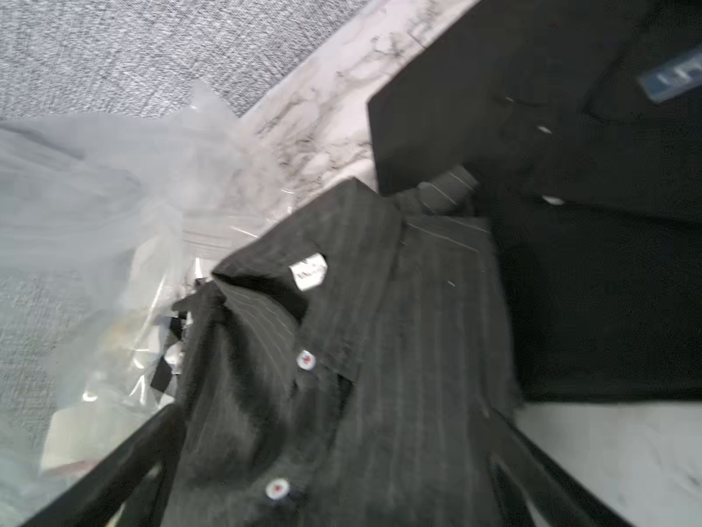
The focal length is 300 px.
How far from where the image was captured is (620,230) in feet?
0.542

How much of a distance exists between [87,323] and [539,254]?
834 mm

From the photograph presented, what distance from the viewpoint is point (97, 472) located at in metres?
0.063

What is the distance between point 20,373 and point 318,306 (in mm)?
734

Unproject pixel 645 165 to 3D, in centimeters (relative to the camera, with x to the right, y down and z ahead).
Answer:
(15.0, -4.7, 16.5)

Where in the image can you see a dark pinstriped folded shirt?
(371,341)

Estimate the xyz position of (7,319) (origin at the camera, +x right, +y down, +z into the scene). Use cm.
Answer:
(-68.1, 10.5, 52.7)

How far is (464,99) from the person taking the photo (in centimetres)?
25.0

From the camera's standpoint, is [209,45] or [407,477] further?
[209,45]

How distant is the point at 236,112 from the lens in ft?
1.736

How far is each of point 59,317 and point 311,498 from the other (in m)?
0.736

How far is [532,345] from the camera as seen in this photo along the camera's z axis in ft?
0.569

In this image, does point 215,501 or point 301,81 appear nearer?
point 215,501

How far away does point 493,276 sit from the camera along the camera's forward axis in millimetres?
160

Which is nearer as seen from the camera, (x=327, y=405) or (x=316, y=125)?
(x=327, y=405)

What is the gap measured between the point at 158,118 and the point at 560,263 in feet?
2.228

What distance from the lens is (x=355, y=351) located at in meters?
0.182

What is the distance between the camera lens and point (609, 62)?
18.9 cm
